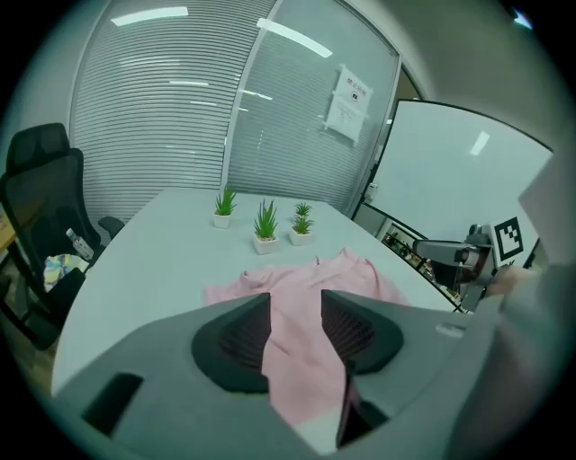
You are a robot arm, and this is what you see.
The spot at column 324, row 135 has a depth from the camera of 77.5 cm.
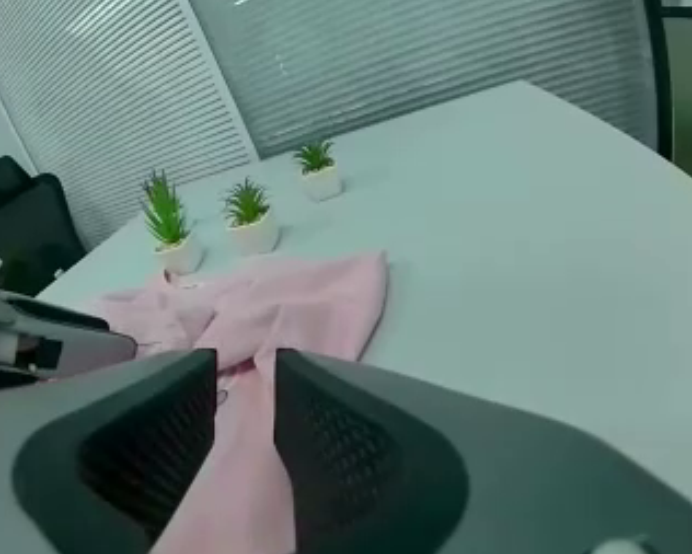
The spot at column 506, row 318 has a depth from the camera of 22.5 cm.
